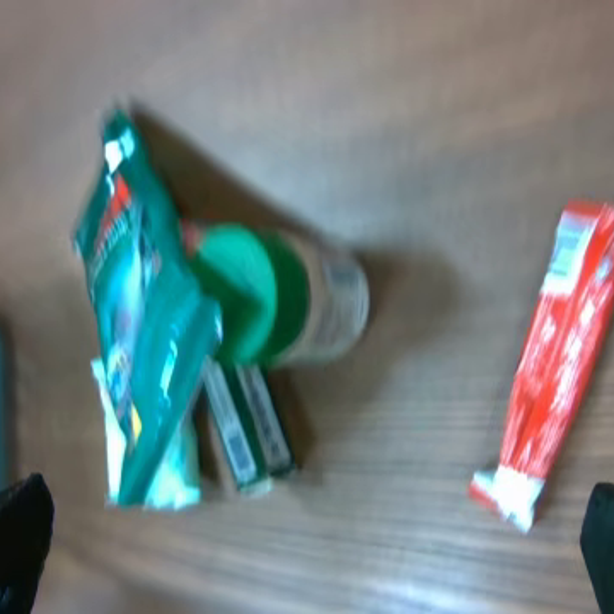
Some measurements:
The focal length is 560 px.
Looking across the image horizontally, which side of the gripper fingers is the green packet at 157,318 on? Left
which way does the green packet at 157,318 need to move to get to the red-and-white crinkled plastic packet at 601,229? left or right? Right
